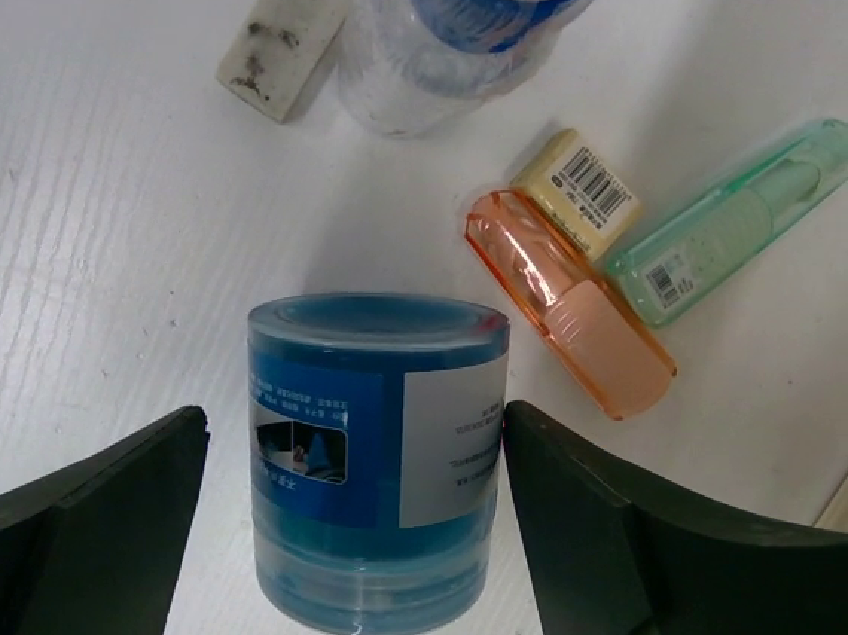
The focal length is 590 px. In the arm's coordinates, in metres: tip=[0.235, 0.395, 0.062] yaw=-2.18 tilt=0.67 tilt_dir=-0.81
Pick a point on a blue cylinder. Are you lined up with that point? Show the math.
Blue cylinder: pixel (375, 473)
Where the gripper would land if it went straight down: (354, 417)
Offset right in the picture ≈ 0.001 m
Offset up in the picture ≈ 0.000 m
Picture right, in the arm's axes = (cos(yaw), sin(yaw)) = (cos(-2.18), sin(-2.18)) = (-0.572, -0.820)
Picture up, in the arm's axes = (-sin(yaw), cos(yaw)) = (0.820, -0.572)
Move = offset right × picture right + offset up × picture up = 0.001 × (-0.572, -0.820) + 0.000 × (0.820, -0.572) = (-0.001, -0.001) m
New position = tip + move = (0.235, 0.395) + (-0.001, -0.001) = (0.234, 0.394) m
Length of the move = √((-0.001)² + (-0.001)²) = 0.001 m
Lined up (within 0.02 m)? 0.001 < 0.02, so yes
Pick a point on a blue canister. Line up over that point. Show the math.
Blue canister: pixel (328, 546)
Where the gripper would land if it went straight down: (354, 417)
Offset right in the picture ≈ -0.009 m
Offset up in the picture ≈ -0.016 m
Picture right, in the arm's axes = (cos(yaw), sin(yaw)) = (cos(-2.18), sin(-2.18)) = (-0.572, -0.820)
Picture up, in the arm's axes = (-sin(yaw), cos(yaw)) = (0.820, -0.572)
Move = offset right × picture right + offset up × picture up = -0.009 × (-0.572, -0.820) + (-0.016) × (0.820, -0.572) = (-0.008, 0.017) m
New position = tip + move = (0.235, 0.395) + (-0.008, 0.017) = (0.227, 0.412) m
Length of the move = √((-0.008)² + 0.017²) = 0.019 m
Lined up to begin with (within 0.02 m)? 0.019 < 0.02, so yes
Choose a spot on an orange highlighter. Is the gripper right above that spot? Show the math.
Orange highlighter: pixel (570, 301)
Where the gripper would land if it went straight down: (354, 417)
Offset right in the picture ≈ 0.067 m
Offset up in the picture ≈ 0.024 m
Picture right, in the arm's axes = (cos(yaw), sin(yaw)) = (cos(-2.18), sin(-2.18)) = (-0.572, -0.820)
Picture up, in the arm's axes = (-sin(yaw), cos(yaw)) = (0.820, -0.572)
Move = offset right × picture right + offset up × picture up = 0.067 × (-0.572, -0.820) + 0.024 × (0.820, -0.572) = (-0.019, -0.069) m
New position = tip + move = (0.235, 0.395) + (-0.019, -0.069) = (0.216, 0.326) m
Length of the move = √((-0.019)² + (-0.069)²) = 0.072 m
Lined up (within 0.02 m)? 0.072 ≥ 0.02, so no
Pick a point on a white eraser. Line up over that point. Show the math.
White eraser: pixel (280, 48)
Where the gripper would land if it went straight down: (354, 417)
Offset right in the picture ≈ -0.014 m
Offset up in the picture ≈ 0.093 m
Picture right, in the arm's axes = (cos(yaw), sin(yaw)) = (cos(-2.18), sin(-2.18)) = (-0.572, -0.820)
Picture up, in the arm's axes = (-sin(yaw), cos(yaw)) = (0.820, -0.572)
Move = offset right × picture right + offset up × picture up = -0.014 × (-0.572, -0.820) + 0.093 × (0.820, -0.572) = (0.084, -0.042) m
New position = tip + move = (0.235, 0.395) + (0.084, -0.042) = (0.319, 0.353) m
Length of the move = √(0.084² + (-0.042)²) = 0.094 m
Lined up to begin with (within 0.02 m)? 0.094 ≥ 0.02, so no
